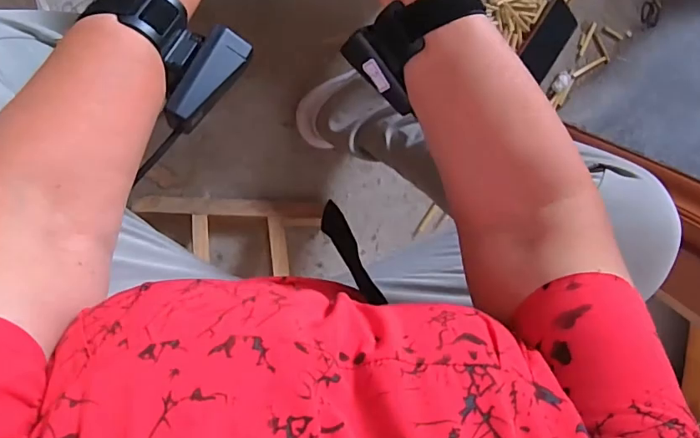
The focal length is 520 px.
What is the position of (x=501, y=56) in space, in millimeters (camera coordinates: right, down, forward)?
(90, -90, 278)

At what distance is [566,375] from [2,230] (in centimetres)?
26.3

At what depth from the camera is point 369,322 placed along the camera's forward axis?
0.775 feet

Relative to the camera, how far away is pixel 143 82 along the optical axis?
0.27m

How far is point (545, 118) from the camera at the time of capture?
27.7 centimetres

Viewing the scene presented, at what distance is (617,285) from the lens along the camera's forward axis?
0.24 meters

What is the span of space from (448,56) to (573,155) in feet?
0.31

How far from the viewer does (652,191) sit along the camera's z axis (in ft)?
1.30

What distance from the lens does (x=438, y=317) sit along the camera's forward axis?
0.24 m

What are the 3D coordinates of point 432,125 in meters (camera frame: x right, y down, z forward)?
(0.052, -0.057, 0.314)

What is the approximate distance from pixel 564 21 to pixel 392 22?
0.63 metres

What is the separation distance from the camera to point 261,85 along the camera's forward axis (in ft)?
2.12

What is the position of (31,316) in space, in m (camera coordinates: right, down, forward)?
(-0.128, 0.044, 0.180)

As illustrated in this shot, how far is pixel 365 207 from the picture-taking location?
0.78 metres

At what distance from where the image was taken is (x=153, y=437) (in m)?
0.15
